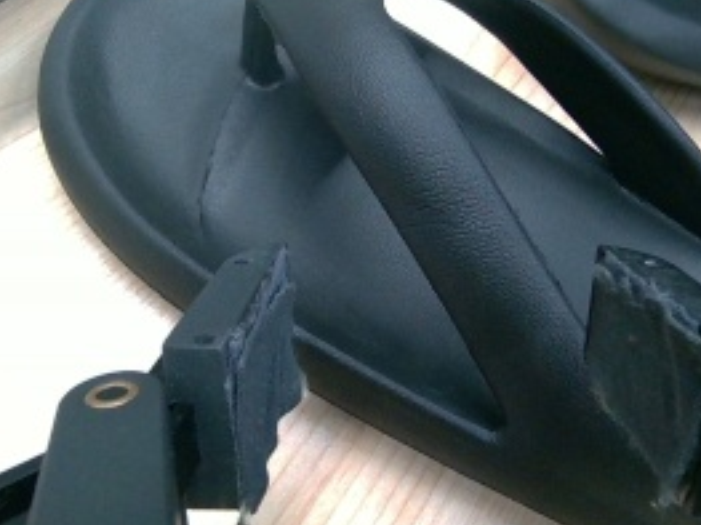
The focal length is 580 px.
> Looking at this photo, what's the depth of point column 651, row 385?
83 mm
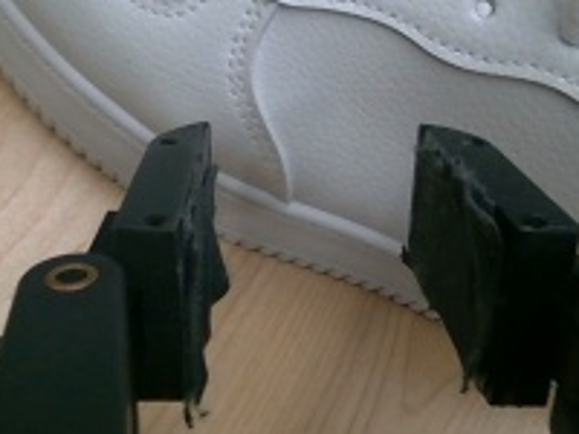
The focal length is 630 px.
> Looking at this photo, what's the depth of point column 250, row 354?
164 mm
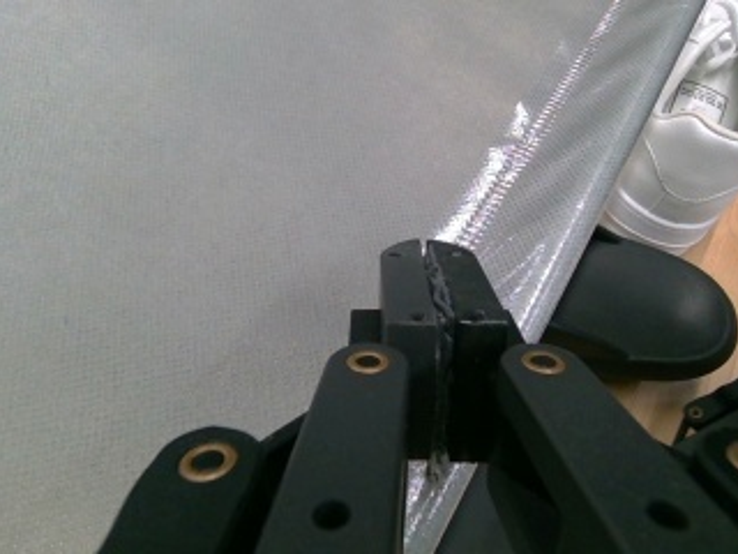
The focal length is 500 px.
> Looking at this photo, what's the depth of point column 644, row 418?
298 mm
